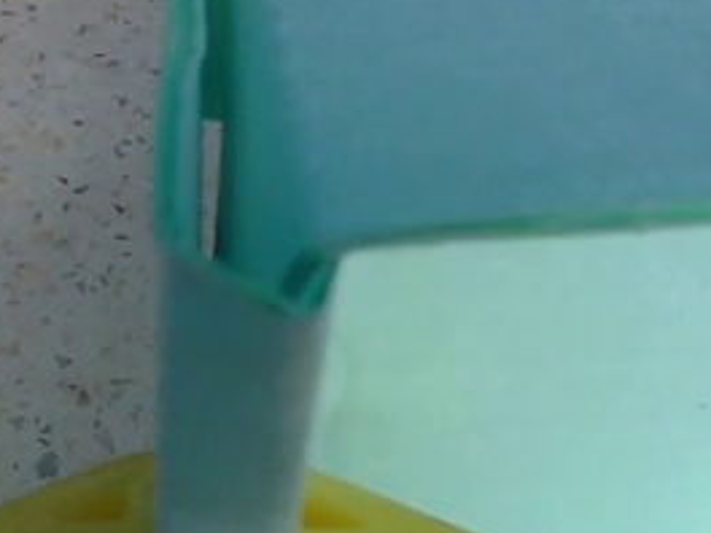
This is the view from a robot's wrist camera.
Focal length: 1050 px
1. The spot at pixel (33, 402) and the spot at pixel (68, 41): which one is nearer to the camera?
The spot at pixel (33, 402)
2. Which would the camera see as farther away: the spot at pixel (693, 63) or the spot at pixel (114, 394)?
The spot at pixel (114, 394)
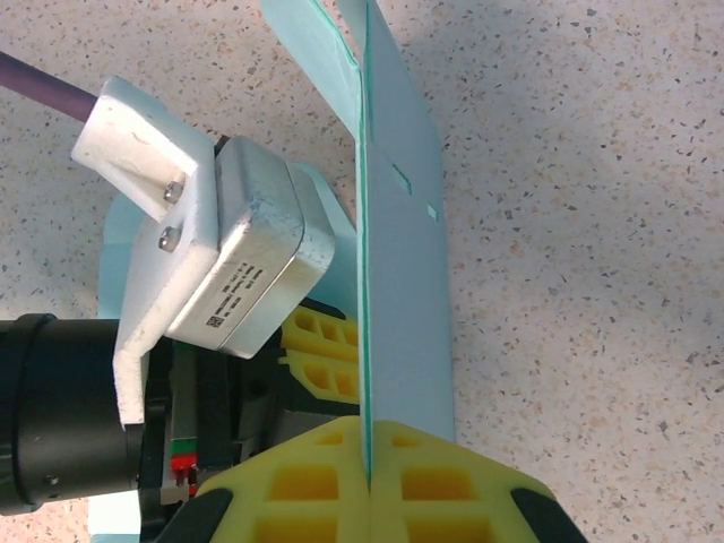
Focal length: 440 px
3. The spot at pixel (134, 464) and the spot at pixel (155, 144): which one is nearer to the camera?
The spot at pixel (155, 144)
4. Which would the camera see as farther away: the spot at pixel (592, 514) or the spot at pixel (123, 221)?
The spot at pixel (123, 221)
